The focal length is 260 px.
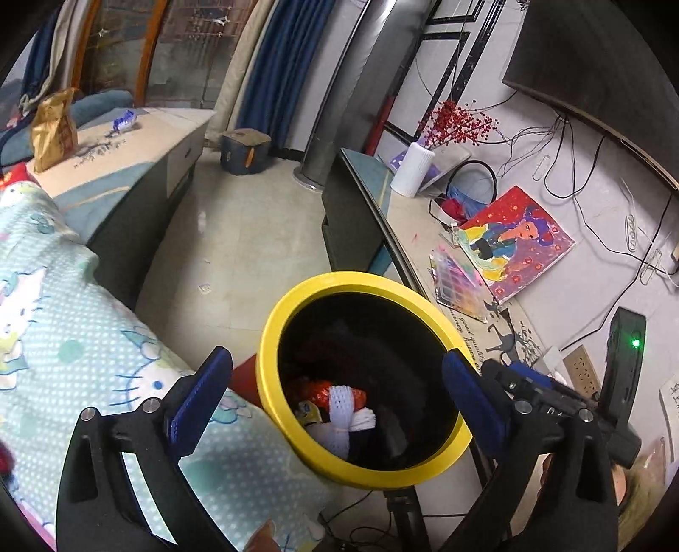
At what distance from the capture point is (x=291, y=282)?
100.8 cm

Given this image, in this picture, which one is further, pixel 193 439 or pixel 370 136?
pixel 370 136

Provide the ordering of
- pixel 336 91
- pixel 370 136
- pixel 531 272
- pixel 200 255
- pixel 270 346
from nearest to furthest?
pixel 270 346 < pixel 531 272 < pixel 200 255 < pixel 336 91 < pixel 370 136

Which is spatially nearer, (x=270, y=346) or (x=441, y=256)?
(x=270, y=346)

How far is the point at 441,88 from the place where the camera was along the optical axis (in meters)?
0.995

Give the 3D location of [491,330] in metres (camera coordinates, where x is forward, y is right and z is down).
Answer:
(0.506, 0.345, 0.115)

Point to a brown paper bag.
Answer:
[52,127]

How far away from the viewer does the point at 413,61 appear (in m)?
1.198

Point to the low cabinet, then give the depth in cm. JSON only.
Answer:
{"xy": [140, 145], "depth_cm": 59.7}

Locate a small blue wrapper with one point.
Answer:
(124, 120)

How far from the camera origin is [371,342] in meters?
0.406

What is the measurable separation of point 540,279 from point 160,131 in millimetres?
1404

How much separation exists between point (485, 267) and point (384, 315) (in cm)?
46.1

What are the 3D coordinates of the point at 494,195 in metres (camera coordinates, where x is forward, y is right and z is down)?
(0.747, 0.538, -0.287)

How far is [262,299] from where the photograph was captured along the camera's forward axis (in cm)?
90.5

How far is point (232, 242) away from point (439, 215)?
0.838m

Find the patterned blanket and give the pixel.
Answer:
(85, 339)

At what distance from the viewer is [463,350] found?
31.2 cm

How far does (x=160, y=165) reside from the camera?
619mm

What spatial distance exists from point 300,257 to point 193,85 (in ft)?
5.832

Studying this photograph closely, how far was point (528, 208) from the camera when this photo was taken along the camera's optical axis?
610 millimetres
